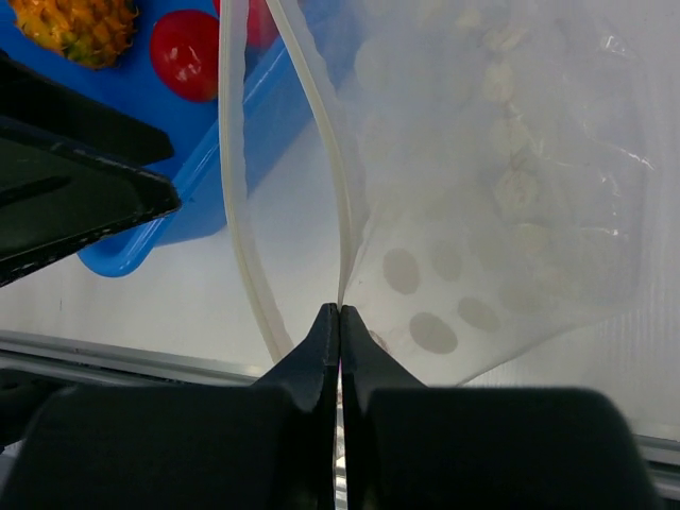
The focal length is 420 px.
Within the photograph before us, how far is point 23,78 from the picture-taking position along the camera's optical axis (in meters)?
0.19

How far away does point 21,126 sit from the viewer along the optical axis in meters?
0.13

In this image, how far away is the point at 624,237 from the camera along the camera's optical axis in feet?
0.98

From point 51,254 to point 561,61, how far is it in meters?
0.35

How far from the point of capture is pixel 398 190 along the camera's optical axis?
0.36 metres

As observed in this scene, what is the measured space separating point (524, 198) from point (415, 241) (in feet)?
0.30

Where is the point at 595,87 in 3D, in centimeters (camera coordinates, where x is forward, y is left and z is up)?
(30.2, -18.4, 12.6)

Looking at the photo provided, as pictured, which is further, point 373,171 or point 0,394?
point 0,394

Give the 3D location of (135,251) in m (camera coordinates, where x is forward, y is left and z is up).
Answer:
(0.304, 0.153, 0.006)

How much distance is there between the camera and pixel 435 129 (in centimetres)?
34.6

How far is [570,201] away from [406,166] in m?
0.13

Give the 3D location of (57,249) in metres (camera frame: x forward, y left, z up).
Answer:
(0.141, 0.098, 0.004)

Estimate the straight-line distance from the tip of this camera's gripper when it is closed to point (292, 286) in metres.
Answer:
0.25

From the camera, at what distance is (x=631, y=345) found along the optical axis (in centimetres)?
29.8

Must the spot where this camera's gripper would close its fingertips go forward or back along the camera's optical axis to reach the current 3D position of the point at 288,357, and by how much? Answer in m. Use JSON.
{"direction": "back", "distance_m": 0.054}

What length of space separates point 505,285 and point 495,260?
0.068 feet

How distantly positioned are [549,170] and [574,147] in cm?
2.3

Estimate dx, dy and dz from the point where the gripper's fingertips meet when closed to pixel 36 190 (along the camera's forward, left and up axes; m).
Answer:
(-0.016, 0.098, 0.042)

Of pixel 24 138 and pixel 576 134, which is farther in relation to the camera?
pixel 576 134

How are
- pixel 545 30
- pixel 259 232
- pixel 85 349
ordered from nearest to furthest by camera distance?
pixel 545 30, pixel 259 232, pixel 85 349

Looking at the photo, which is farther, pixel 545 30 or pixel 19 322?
pixel 19 322

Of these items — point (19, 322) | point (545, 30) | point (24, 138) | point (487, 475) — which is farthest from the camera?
point (19, 322)

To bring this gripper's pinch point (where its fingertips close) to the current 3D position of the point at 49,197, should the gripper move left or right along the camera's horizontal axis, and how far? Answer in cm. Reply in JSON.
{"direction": "left", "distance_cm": 9.5}

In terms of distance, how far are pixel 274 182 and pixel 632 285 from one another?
309 mm

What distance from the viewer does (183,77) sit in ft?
1.18

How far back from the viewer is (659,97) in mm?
288

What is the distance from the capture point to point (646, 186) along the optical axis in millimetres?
292
